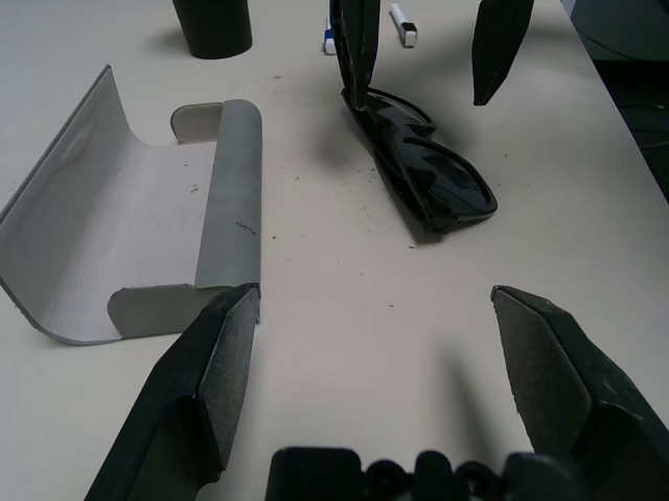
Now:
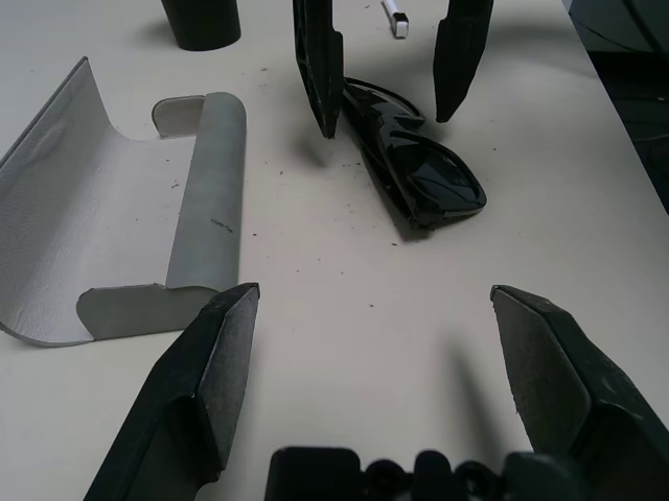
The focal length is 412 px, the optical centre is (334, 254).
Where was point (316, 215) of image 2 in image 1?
[333, 219]
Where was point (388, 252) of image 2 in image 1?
[402, 254]
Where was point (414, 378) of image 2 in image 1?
[433, 375]
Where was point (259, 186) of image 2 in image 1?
[277, 190]
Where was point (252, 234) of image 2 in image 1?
[271, 237]
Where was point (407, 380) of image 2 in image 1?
[426, 377]
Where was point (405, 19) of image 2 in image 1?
[413, 28]
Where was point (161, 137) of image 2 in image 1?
[179, 142]
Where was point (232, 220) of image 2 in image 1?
[255, 223]
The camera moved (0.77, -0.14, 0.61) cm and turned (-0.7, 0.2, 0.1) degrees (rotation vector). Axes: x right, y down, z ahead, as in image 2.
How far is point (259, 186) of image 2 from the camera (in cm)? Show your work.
Same point in image 1: (277, 190)
Lens distortion: small
With the camera's turn undone = (277, 190) rotated by (0.7, -0.2, -0.1) degrees = (275, 185)
Disparity in x = 275 - 259 = 16 px
Pixels from centre = 275 - 334 = -59 px
Depth = (focal length * move right - pixels from centre * move ahead) / disparity = (412 * 0.77 - (-59) * 0.61) / 16 = (317.24 - (-35.99)) / 16 = 353.23 / 16 = 22.1 cm
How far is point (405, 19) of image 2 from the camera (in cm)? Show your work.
Same point in image 1: (413, 28)
Lens distortion: small
With the camera's turn undone = (413, 28) rotated by (0.7, -0.2, -0.1) degrees = (412, 21)
Disparity in x = 412 - 405 = 7 px, too small to triangulate
Depth ~ 35.4 cm
